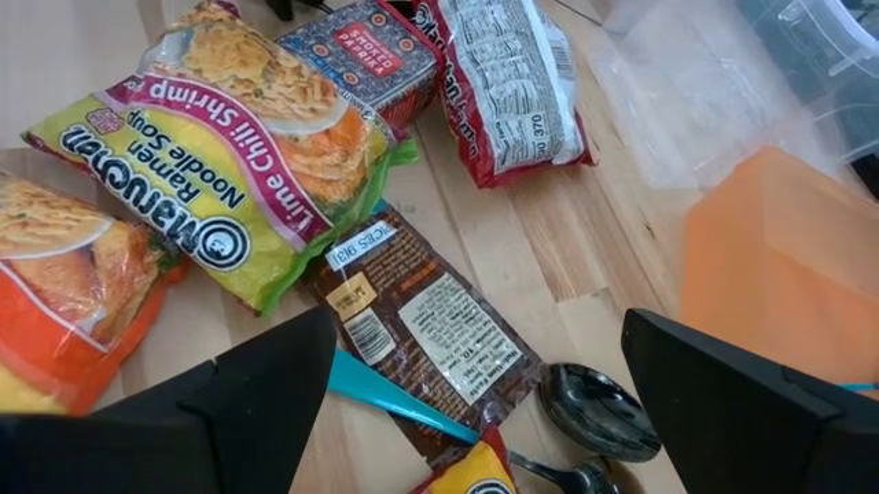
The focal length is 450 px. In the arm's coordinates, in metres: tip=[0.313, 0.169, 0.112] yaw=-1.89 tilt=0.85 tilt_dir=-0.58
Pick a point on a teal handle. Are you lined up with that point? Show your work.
Teal handle: pixel (359, 383)
Where the gripper would land if lowered straight down: (390, 392)
Offset right in the image ≈ -0.015 m
Offset up in the image ≈ 0.004 m
Image right, in the arm's axes = (cos(yaw), sin(yaw)) = (cos(-1.89), sin(-1.89)) = (-0.314, -0.949)
Image up, in the arm's axes = (-sin(yaw), cos(yaw)) = (0.949, -0.314)
Move = offset right · image right + offset up · image up = -0.015 · (-0.314, -0.949) + 0.004 · (0.949, -0.314) = (0.009, 0.013) m
Goal = tip + move = (0.313, 0.169) + (0.009, 0.013) = (0.322, 0.182) m
Length of the move = √(0.009² + 0.013²) = 0.016 m
Lined up (within 0.02 m)? 0.016 < 0.02, so yes
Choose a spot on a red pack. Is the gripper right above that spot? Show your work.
Red pack: pixel (511, 74)
Where the gripper would land if lowered straight down: (390, 392)
Offset right in the image ≈ 0.054 m
Offset up in the image ≈ 0.176 m
Image right, in the arm's axes = (cos(yaw), sin(yaw)) = (cos(-1.89), sin(-1.89)) = (-0.314, -0.949)
Image up, in the arm's axes = (-sin(yaw), cos(yaw)) = (0.949, -0.314)
Move = offset right · image right + offset up · image up = 0.054 · (-0.314, -0.949) + 0.176 · (0.949, -0.314) = (0.150, -0.107) m
Goal = tip + move = (0.313, 0.169) + (0.150, -0.107) = (0.463, 0.062) m
Length of the move = √(0.150² + (-0.107)²) = 0.184 m
Lined up (within 0.02 m)? 0.184 ≥ 0.02, so no
